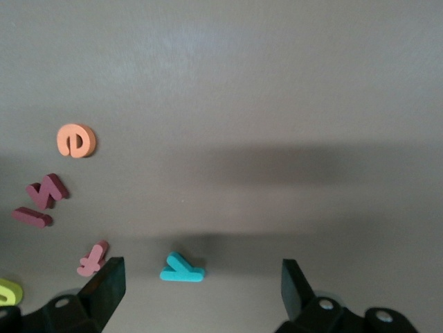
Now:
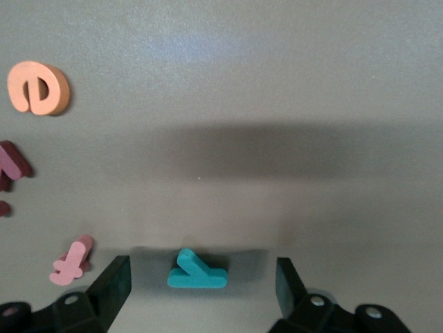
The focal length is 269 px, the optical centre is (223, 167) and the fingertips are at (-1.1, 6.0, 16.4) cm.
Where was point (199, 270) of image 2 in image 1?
[182, 268]
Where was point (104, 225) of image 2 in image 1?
[116, 232]
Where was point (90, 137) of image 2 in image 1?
[109, 169]
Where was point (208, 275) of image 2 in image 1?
[189, 271]
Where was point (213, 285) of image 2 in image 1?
[193, 279]
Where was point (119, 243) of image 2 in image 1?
[127, 246]
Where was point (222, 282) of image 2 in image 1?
[200, 277]
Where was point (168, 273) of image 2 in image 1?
[162, 268]
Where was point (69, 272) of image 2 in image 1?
[91, 267]
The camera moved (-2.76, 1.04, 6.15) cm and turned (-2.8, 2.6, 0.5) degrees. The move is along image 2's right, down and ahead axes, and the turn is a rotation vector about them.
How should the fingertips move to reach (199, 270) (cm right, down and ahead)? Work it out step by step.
Match in image 1: (182, 268)
Lens distortion: small
With the camera's turn undone = (182, 268) rotated by (2.8, -2.6, -0.5) degrees = (171, 254)
Shift in x = 171 − 199 = -28 px
Pixels from centre = 171 − 223 = -52 px
Depth = (focal length × move right − pixels from centre × move ahead) ÷ shift = (269 × (-2.76) − (-52) × 6.15) ÷ (-28) = (-742.44 − (-319.8)) ÷ (-28) = -422.64 ÷ (-28) = 15.1 cm
Right of the camera = (x − centre x) × depth ÷ focal length = (199 − 223) × 15.1 ÷ 269 = -1.3 cm
Down from the camera = (y − centre y) × depth ÷ focal length = (270 − 167) × 15.1 ÷ 269 = 5.8 cm
Offset = (right, down, depth) − fingertips = (-1.3, 5.8, 15.1) − (-1.1, 6.0, 16.4) = (-0.2, -0.2, -1.3) cm
Between the fingers? yes
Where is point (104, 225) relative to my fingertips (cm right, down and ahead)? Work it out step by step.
Match in image 1: (116, 232)
Lens distortion: small
With the camera's turn undone = (116, 232) rotated by (2.8, -2.6, -0.5) degrees = (103, 220)
Shift in y = 220 − 225 = -5 px, too small to triangulate
Depth by eye ≈ 15.7 cm
Right of the camera = (x − centre x) × depth ÷ focal length = (104 − 223) × 15.7 ÷ 269 = -6.9 cm
Down from the camera = (y − centre y) × depth ÷ focal length = (225 − 167) × 15.7 ÷ 269 = 3.4 cm
Offset = (right, down, depth) − fingertips = (-6.9, 3.4, 15.7) − (-1.1, 6.0, 16.4) = (-5.8, -2.6, -0.7) cm
Between the fingers? no
